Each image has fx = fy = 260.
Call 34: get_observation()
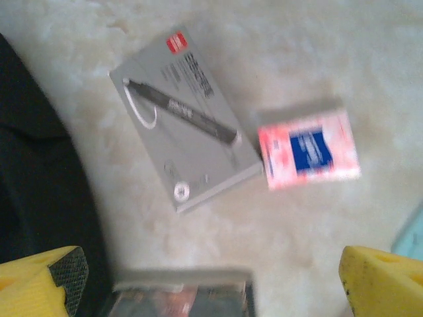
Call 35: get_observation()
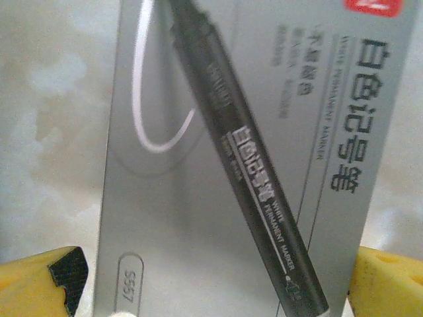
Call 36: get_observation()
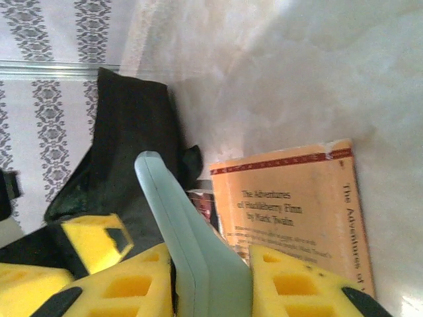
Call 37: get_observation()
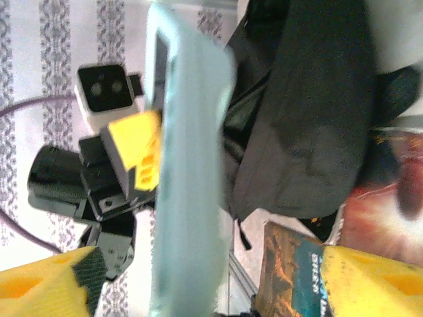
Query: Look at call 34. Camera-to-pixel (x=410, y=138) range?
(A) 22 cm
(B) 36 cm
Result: A
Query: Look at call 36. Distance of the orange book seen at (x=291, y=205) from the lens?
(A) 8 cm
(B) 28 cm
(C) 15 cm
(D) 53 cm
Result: C
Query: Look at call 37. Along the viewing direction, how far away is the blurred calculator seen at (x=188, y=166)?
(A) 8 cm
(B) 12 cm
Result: A
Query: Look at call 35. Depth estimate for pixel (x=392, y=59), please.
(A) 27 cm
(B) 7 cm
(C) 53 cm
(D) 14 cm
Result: B
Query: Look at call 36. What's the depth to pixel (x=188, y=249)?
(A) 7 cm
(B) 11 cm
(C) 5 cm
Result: A
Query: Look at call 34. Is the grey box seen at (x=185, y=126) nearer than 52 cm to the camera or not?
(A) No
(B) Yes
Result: B
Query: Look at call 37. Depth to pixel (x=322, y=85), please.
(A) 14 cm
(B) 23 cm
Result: B
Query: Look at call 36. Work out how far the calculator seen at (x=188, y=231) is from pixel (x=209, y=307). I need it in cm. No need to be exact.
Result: 2 cm
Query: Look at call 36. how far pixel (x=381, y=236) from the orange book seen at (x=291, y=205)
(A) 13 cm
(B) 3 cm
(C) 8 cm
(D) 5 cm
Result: D
